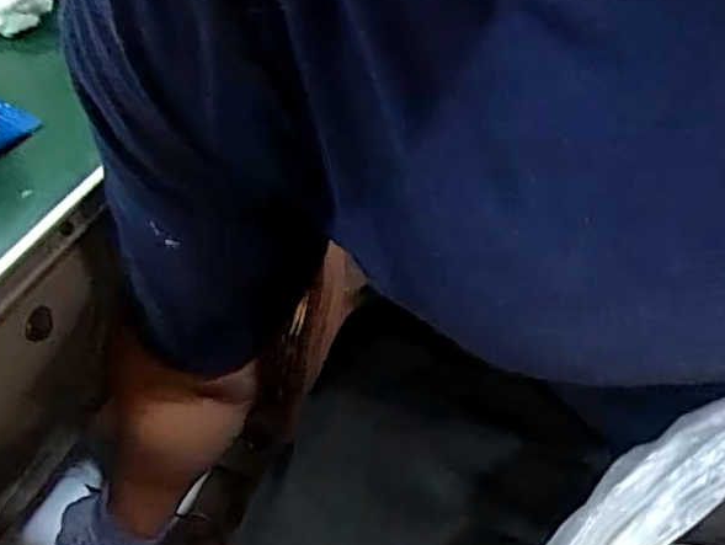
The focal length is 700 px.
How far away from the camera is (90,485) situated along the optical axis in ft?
2.41

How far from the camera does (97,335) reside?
46.2 cm

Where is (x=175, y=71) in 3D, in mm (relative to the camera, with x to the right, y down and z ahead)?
(-63, -67, 235)

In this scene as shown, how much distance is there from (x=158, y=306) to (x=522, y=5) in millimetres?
240

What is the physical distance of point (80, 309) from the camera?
444mm

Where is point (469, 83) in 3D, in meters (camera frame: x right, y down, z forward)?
(0.032, -0.056, 0.209)

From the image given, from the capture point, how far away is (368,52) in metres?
0.21

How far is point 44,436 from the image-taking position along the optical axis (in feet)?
1.43

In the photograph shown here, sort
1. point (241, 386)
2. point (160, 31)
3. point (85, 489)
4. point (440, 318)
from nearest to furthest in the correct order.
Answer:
1. point (160, 31)
2. point (440, 318)
3. point (241, 386)
4. point (85, 489)

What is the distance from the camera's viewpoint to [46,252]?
14.45 inches

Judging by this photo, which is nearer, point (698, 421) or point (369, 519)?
point (698, 421)

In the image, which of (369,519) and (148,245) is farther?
(148,245)

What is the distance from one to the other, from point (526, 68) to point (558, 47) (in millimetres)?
10

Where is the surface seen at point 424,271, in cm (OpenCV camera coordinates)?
(2.2, 0.0, 25.2)

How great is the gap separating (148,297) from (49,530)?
45.2cm

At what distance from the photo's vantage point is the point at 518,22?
202mm

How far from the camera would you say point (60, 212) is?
1.188 feet

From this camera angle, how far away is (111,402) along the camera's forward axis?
49.0cm

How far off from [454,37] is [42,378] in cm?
34.7

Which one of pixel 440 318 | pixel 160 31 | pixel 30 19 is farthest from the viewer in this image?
pixel 30 19

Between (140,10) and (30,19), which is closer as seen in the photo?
(140,10)

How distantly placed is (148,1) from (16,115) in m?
0.26

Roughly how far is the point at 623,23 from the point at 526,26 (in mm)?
26
